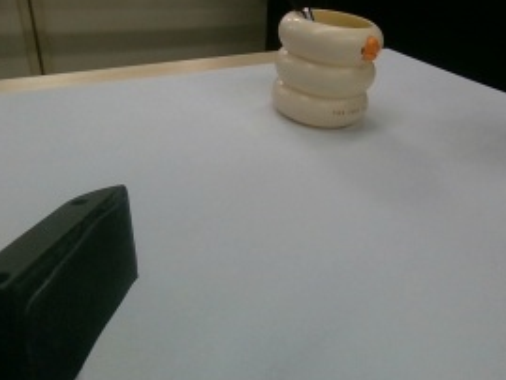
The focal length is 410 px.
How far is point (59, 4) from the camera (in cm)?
135.7
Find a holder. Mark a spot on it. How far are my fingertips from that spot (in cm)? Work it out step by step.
Where the fingertips would meet: pixel (323, 196), depth ≈ 11.2 cm
Holder: pixel (324, 70), depth ≈ 37.2 cm
Ahead = object depth − fingertip depth = 37.2 − 11.2 = 26.0 cm
Right of the fingertips ≈ 2.6 cm
Down from the fingertips ≈ -10.0 cm
Distance = √(ahead² + right² + down²) = √(26.0² + 2.6² + (-10.0)²) = 28.0 cm
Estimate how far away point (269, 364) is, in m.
0.184
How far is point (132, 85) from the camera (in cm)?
43.6
